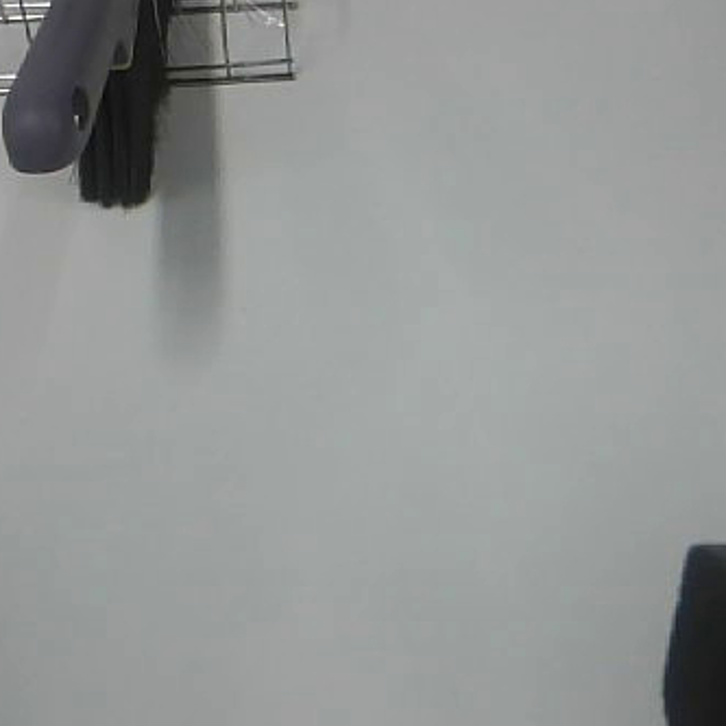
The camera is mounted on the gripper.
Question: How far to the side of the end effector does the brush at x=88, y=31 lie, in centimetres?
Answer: Left by 8.6 centimetres.

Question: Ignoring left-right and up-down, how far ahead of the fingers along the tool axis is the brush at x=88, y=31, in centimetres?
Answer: 36.4 centimetres.

